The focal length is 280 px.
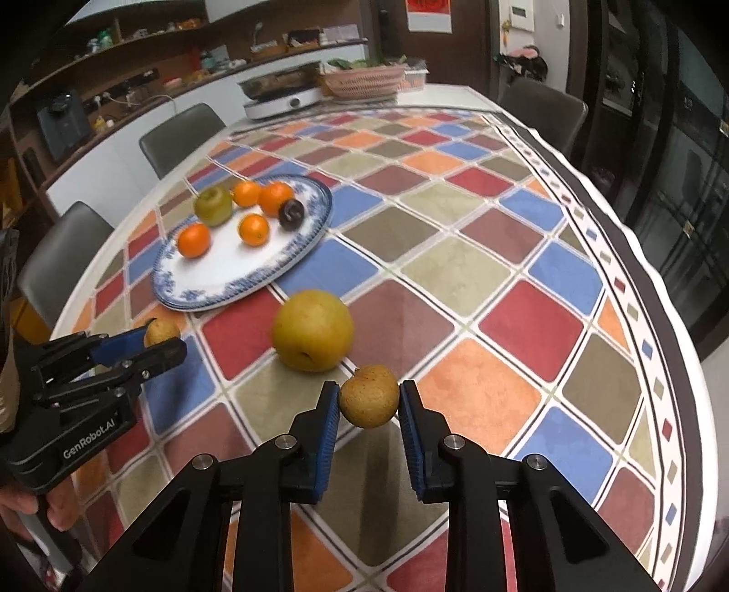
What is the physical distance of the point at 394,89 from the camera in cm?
57.8

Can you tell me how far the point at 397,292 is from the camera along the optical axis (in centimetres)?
20.4

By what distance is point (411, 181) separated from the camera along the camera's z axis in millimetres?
298

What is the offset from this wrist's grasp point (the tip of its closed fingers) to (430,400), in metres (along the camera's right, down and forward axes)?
(0.035, 0.014, 0.026)

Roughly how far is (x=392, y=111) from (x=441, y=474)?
0.679m

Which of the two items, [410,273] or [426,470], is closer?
[426,470]

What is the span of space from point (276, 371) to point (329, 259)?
10.4 centimetres

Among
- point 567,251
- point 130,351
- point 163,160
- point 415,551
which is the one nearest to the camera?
point 415,551

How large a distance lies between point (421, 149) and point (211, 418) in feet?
1.365

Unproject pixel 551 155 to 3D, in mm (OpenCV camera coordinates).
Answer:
(314, -272, 349)

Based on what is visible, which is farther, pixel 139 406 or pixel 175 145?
pixel 175 145

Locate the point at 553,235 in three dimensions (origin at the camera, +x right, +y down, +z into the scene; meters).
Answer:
(0.184, -0.079, 0.229)

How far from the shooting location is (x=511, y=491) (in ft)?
0.194

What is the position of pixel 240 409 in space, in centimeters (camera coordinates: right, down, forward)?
(-8.3, 6.2, 16.2)

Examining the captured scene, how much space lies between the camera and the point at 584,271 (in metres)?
0.199

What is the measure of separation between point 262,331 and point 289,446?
0.135 metres

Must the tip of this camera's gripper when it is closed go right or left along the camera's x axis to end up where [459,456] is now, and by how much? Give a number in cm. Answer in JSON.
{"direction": "right", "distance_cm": 2.4}

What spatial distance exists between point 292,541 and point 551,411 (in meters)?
0.169

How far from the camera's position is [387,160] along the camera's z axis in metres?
0.339

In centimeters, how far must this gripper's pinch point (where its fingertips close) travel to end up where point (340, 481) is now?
5.7

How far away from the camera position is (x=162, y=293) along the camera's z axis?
8.65 inches

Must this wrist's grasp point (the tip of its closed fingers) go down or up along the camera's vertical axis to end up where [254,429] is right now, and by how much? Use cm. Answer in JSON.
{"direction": "down", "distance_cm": 3.5}

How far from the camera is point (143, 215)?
1.260 feet

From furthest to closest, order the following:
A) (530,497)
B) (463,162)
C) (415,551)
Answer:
1. (463,162)
2. (415,551)
3. (530,497)

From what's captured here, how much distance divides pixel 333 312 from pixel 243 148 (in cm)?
54.6

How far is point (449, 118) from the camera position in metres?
0.468
